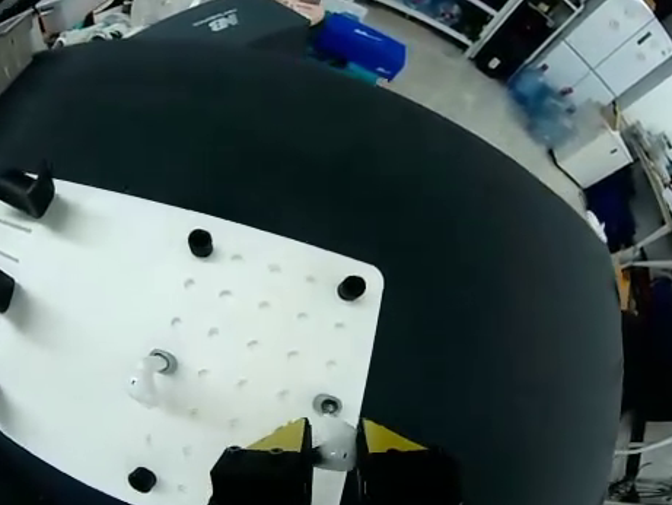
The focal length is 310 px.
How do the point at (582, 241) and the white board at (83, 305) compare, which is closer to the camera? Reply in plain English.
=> Of the white board at (83, 305) and the point at (582, 241), the one nearer the lens is the white board at (83, 305).
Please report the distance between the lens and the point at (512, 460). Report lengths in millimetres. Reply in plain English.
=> The point at (512, 460) has a depth from the camera of 160 mm.
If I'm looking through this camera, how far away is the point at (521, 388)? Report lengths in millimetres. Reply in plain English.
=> Measured from the camera, the point at (521, 388) is 184 mm away.
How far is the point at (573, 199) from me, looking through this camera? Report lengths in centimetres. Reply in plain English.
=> Seen from the camera, the point at (573, 199) lies at a depth of 187.5 cm.
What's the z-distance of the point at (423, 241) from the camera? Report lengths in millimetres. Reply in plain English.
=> The camera sees the point at (423, 241) at a depth of 202 mm.
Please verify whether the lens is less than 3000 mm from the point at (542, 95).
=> yep
